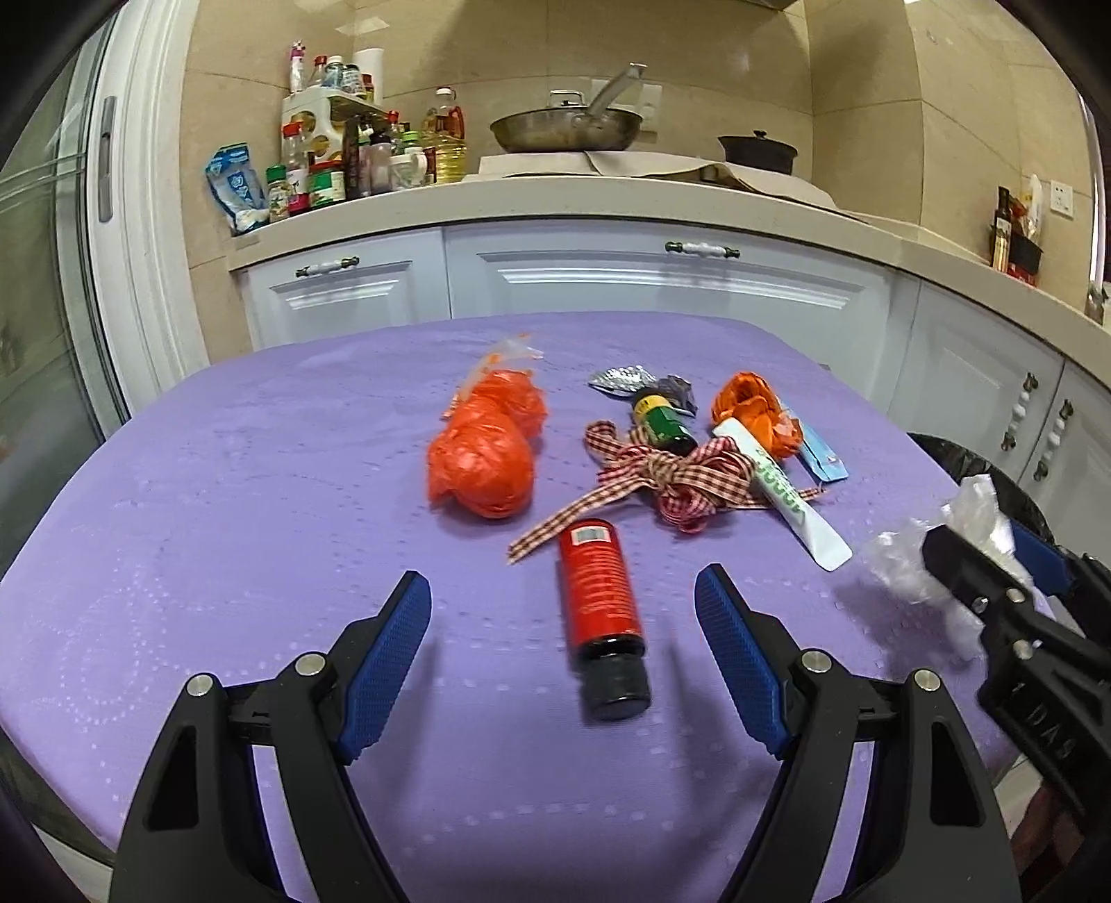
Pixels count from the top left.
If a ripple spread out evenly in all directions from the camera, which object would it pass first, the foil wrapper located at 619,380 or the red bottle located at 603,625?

the red bottle

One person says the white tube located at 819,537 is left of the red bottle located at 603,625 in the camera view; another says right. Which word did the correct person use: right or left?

right

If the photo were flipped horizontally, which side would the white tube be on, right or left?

left

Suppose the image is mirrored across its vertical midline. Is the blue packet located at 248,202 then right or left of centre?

right

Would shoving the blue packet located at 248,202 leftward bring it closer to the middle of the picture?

no

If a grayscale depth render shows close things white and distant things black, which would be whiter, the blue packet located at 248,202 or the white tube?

the white tube

